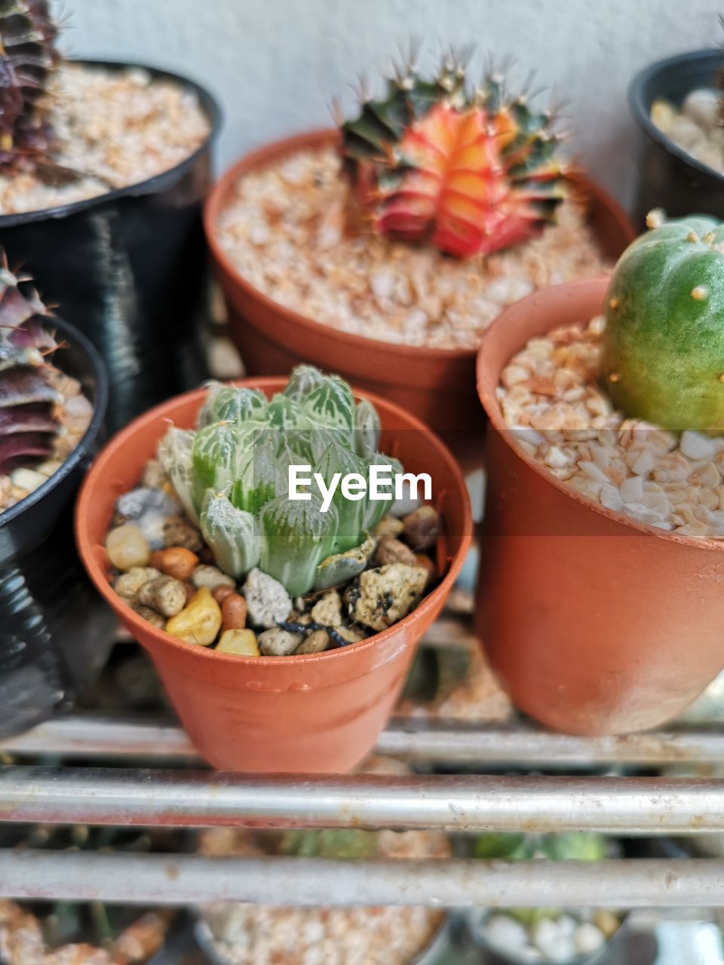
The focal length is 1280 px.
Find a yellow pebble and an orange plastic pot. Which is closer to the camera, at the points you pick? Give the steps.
Yellow pebble: pixel (197, 620), depth ≈ 20.4 cm
Orange plastic pot: pixel (357, 353), depth ≈ 23.9 cm
Comparison: 20.4 < 23.9
Closer: yellow pebble
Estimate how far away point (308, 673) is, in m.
0.20
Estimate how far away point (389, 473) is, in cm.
21.0
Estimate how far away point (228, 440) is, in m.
0.20
